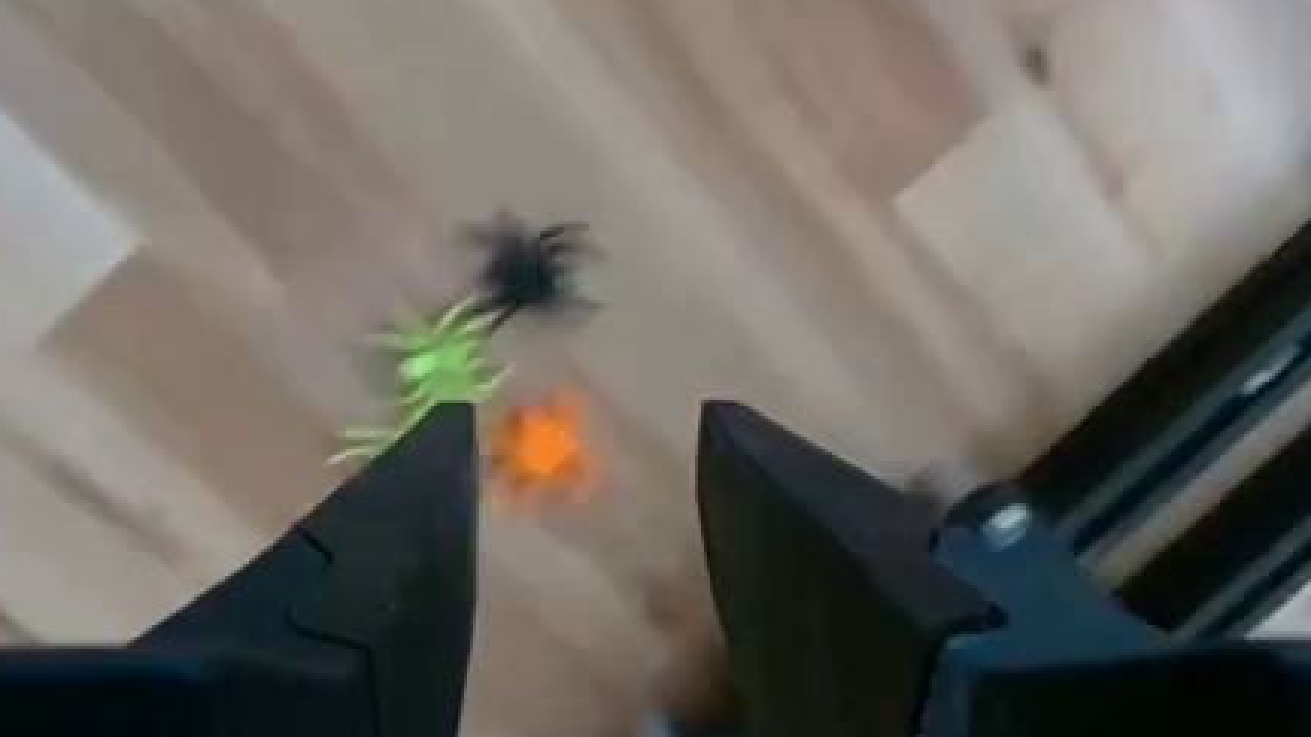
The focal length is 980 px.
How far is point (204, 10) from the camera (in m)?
0.201
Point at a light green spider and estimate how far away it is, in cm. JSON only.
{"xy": [435, 347], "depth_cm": 22.9}
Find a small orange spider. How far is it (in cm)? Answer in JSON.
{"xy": [541, 459], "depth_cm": 24.1}
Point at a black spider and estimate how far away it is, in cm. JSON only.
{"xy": [535, 259], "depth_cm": 22.7}
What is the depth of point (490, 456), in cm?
23.9
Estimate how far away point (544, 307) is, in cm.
23.1
